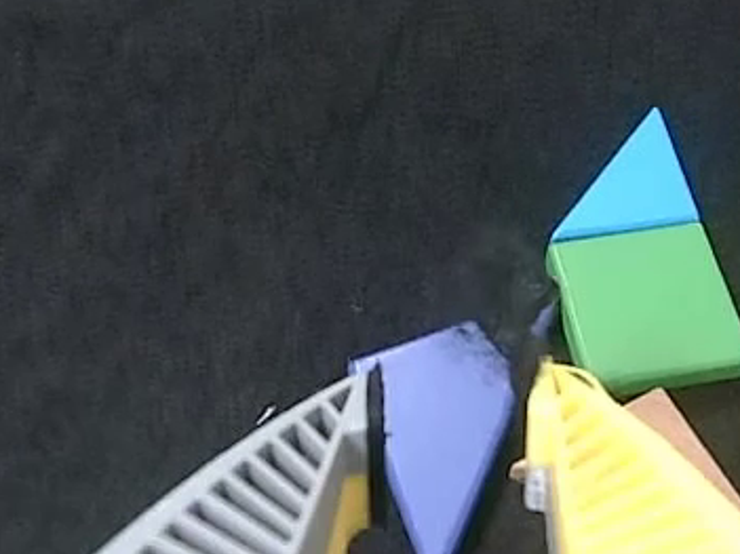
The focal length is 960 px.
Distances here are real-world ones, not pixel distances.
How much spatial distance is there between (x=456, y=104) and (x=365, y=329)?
65 millimetres

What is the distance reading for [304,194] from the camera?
0.220 meters

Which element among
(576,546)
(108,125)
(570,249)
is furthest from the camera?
(108,125)

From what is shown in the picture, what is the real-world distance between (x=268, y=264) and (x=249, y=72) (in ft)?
0.187

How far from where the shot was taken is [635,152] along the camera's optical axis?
21.2 centimetres

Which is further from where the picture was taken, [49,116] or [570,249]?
[49,116]

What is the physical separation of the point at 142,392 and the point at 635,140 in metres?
0.120

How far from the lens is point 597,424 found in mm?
119

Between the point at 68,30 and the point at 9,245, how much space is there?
66 millimetres

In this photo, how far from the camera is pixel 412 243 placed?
0.696 feet

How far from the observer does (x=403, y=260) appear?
0.210 meters

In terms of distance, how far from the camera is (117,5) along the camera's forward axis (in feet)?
0.837

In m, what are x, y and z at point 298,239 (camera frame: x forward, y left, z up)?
(0.214, 0.016, 0.008)

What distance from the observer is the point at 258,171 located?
0.736 feet

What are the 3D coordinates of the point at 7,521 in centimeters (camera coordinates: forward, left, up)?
(18.7, 6.7, -4.5)

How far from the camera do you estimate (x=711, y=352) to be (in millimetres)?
186

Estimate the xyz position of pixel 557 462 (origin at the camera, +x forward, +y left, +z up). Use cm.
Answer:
(11.5, -2.2, -2.2)

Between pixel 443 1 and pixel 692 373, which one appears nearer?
pixel 692 373

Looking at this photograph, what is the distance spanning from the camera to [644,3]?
246mm

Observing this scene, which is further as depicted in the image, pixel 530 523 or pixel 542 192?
pixel 542 192

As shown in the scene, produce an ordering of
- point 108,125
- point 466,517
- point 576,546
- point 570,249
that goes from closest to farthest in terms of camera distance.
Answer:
point 576,546, point 466,517, point 570,249, point 108,125

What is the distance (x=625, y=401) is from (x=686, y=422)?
0.044 ft

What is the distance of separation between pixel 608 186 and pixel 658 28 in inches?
2.34
